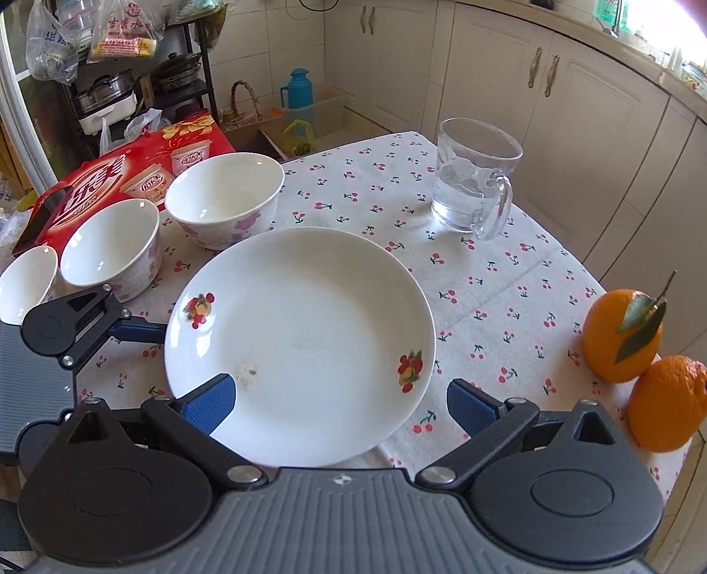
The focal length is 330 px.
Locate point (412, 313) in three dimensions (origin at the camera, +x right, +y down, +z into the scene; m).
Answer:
(0.049, 0.007, 0.226)

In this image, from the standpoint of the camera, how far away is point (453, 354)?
0.236 meters

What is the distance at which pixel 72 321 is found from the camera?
0.163m

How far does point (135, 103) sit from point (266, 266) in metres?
1.199

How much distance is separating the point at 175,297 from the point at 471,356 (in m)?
0.251

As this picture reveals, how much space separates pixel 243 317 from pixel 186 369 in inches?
2.64

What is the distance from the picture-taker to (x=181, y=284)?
0.890 ft

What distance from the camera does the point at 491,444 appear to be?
0.066 metres

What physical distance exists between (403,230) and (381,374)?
0.154m

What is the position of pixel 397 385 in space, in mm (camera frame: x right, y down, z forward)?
(36, 53, 205)

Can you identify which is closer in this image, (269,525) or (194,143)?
(269,525)

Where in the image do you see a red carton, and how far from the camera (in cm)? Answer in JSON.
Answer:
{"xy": [111, 176], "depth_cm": 44.2}

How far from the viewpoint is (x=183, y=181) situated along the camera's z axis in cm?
27.5

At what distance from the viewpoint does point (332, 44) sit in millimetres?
1334

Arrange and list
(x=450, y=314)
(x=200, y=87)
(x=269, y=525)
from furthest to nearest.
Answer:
1. (x=200, y=87)
2. (x=450, y=314)
3. (x=269, y=525)

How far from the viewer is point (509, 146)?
0.829 feet

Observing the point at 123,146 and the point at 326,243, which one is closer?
the point at 326,243

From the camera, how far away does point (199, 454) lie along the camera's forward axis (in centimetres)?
6.2
